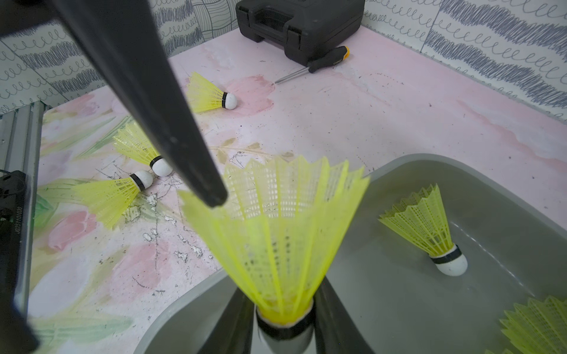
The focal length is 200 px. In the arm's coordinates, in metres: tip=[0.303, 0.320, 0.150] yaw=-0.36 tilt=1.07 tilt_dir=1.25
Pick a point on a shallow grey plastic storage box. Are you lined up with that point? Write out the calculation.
Shallow grey plastic storage box: pixel (399, 291)
Spot straight below the gripper: (288, 304)
Error right in the image ≈ 0.112 m
Error up in the image ≈ 0.012 m
Image right, in the arm's axes = (cos(yaw), sin(yaw)) = (cos(-0.36), sin(-0.36)) = (0.936, -0.352)
Image up, in the arm's axes = (-sin(yaw), cos(yaw)) = (0.352, 0.936)
Move = error right × image right + error up × image up = 0.112 × (0.936, -0.352) + 0.012 × (0.352, 0.936) = (0.109, -0.028) m
Target = tip + move = (0.303, 0.320) + (0.109, -0.028) = (0.412, 0.292) m
Length of the move = √(0.109² + (-0.028)²) = 0.113 m
Lined up (within 0.02 m)? 0.113 ≥ 0.02, so no
